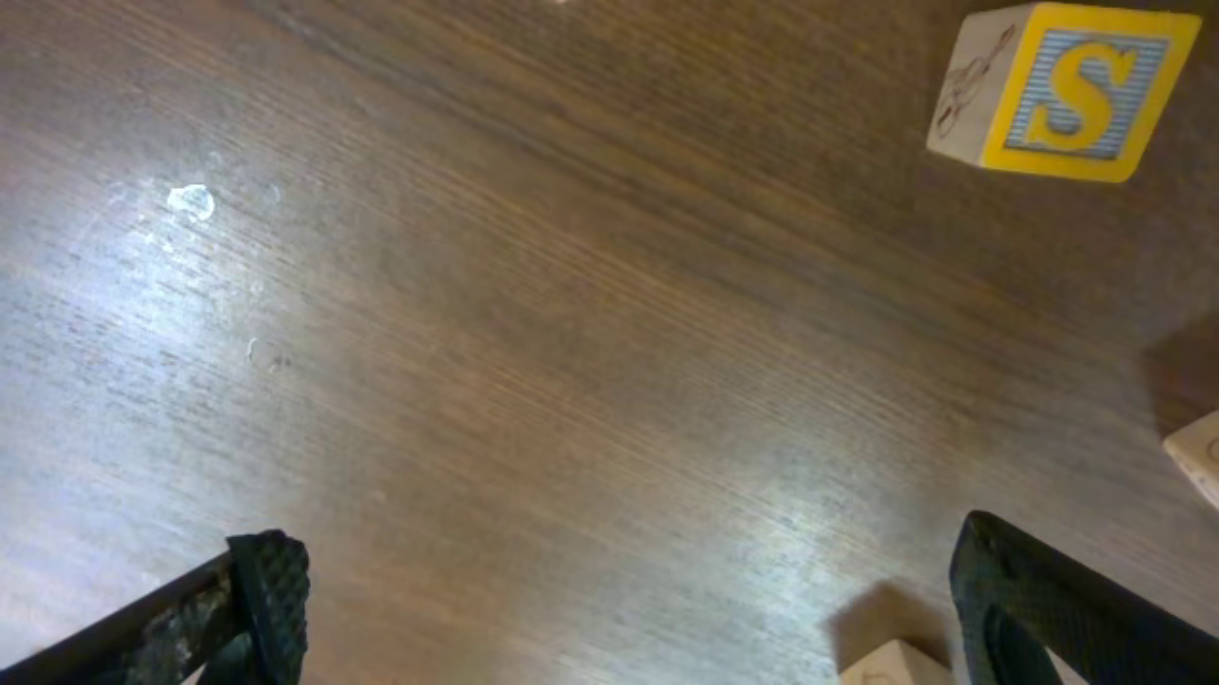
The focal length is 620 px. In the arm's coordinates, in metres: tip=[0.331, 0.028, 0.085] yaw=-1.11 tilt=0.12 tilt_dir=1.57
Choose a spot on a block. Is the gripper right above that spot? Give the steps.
Block: pixel (1063, 69)
Spot straight below the gripper: (643, 333)
Gap right in the picture ~ 0.080 m
Gap up in the picture ~ 0.072 m
Picture right, in the arm's axes = (cos(yaw), sin(yaw)) = (cos(-1.11), sin(-1.11)) = (0.445, -0.896)
Picture up, in the arm's axes = (-sin(yaw), cos(yaw)) = (0.896, 0.445)
Move = gap right * picture right + gap up * picture up = 0.080 * (0.445, -0.896) + 0.072 * (0.896, 0.445) = (0.100, -0.040) m
Target = tip + move = (0.331, 0.028) + (0.100, -0.040) = (0.431, -0.012) m
Distance to move = sqrt(0.100**2 + (-0.040)**2) = 0.108 m
Lined up (within 0.02 m)? 0.108 >= 0.02, so no
